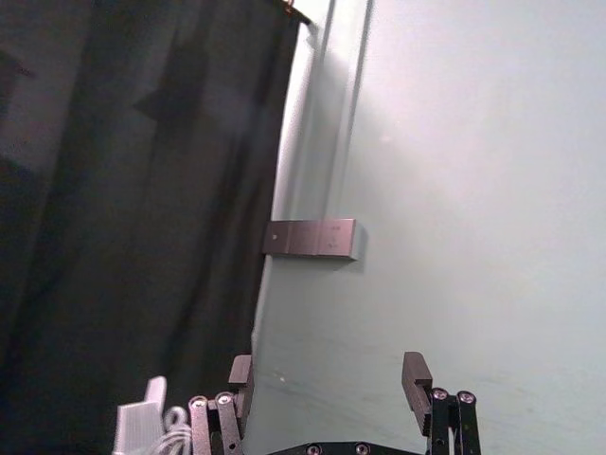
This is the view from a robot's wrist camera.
> Length of the straight line joining the point at 189,282 and the point at 90,227 (cm)?
24.3
> Less than 40 cm from the camera: is that where the point at 408,162 is?
No
> does the camera sit more than 100 cm from the dark curtain at 142,191
No
> How far does the camera sit from the socket at 313,238 (cm)?
87.2
> Based on this photo, what's the distance between the point at 365,194 and the point at 408,162 (cm)?
12.0
> Depth to the point at 291,313, please. (Unit: cm)
90.2
